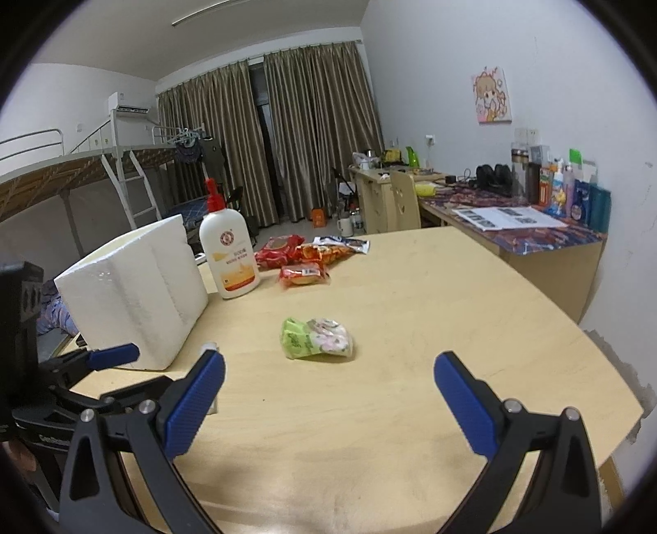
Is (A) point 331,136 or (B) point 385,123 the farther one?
(A) point 331,136

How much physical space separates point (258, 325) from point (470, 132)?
1.57 m

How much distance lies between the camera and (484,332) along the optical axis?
249 millimetres

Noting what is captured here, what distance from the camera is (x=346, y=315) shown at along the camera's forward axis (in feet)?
1.06

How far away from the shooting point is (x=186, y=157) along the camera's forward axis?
2.32m

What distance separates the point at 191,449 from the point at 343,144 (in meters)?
3.71

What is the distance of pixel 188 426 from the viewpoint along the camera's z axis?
6.7 cm

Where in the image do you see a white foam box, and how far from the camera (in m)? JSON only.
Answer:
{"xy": [131, 291], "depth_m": 0.215}

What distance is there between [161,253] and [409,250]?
1.404ft

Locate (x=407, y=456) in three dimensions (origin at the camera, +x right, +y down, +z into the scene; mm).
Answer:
(59, 134, 149)

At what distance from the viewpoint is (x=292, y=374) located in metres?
0.25

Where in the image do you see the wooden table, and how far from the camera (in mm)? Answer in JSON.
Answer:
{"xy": [472, 321], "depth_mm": 271}

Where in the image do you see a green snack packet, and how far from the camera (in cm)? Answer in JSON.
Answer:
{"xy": [316, 338], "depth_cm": 24.2}

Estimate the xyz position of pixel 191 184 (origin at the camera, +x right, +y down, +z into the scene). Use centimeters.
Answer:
(-217.2, -151.4, 336.1)

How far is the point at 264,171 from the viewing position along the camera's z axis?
3355 mm

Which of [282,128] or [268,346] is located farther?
[282,128]

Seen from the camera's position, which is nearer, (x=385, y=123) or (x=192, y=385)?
(x=192, y=385)

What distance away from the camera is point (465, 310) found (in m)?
0.29

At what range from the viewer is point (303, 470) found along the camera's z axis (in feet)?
0.49

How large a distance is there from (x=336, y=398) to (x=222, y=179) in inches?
148.05
